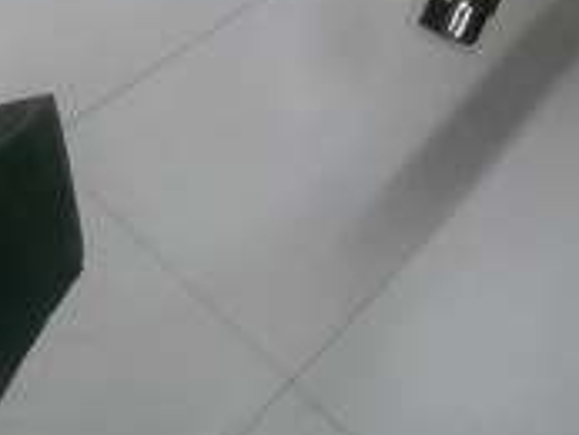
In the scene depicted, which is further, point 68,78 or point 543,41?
point 543,41

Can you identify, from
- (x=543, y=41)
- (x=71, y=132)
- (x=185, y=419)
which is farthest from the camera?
(x=543, y=41)

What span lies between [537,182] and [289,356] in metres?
0.09

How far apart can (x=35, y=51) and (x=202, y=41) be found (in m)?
0.05

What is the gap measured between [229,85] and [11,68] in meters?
0.06

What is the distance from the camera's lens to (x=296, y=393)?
0.18m

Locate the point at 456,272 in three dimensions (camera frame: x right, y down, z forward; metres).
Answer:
(0.047, 0.015, 0.198)

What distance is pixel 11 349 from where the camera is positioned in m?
0.08

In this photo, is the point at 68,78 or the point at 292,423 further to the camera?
the point at 68,78

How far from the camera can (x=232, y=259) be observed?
194mm

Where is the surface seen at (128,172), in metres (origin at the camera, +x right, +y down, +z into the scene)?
(-0.042, -0.012, 0.203)

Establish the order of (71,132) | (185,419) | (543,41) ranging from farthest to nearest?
(543,41)
(71,132)
(185,419)

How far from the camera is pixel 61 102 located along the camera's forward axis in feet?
0.69

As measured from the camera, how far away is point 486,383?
18.4 centimetres

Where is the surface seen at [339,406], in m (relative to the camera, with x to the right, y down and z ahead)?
(0.013, 0.046, 0.178)

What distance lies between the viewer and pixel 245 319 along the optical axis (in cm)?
18.7

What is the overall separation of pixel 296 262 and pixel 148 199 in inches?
1.68

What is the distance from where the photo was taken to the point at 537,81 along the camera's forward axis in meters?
0.23

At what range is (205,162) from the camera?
20.7cm

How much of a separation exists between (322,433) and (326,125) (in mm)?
89

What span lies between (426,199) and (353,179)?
0.072 feet

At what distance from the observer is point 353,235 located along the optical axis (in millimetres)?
200

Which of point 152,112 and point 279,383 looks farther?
point 152,112
